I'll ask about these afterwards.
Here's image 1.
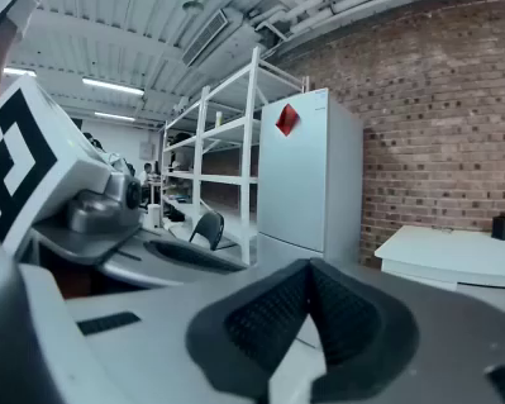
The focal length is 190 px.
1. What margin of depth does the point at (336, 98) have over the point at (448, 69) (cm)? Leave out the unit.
74.7
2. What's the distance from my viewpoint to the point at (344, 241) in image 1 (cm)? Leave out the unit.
109.4
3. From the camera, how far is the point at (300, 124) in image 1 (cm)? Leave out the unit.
94.1
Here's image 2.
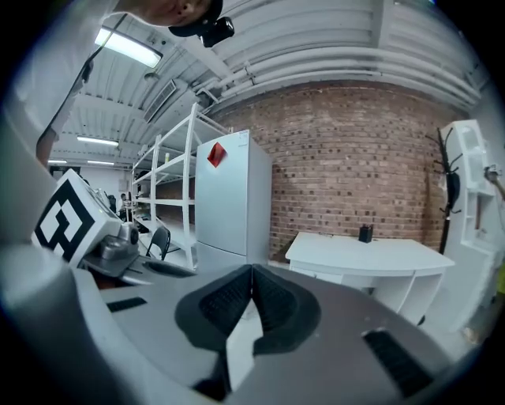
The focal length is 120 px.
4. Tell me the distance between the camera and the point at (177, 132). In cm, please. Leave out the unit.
116.4
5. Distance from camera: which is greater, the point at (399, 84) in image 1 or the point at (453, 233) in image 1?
point at (399, 84) in image 1
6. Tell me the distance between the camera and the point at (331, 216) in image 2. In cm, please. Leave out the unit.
102.9
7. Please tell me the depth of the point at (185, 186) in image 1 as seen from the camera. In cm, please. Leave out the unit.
347.9
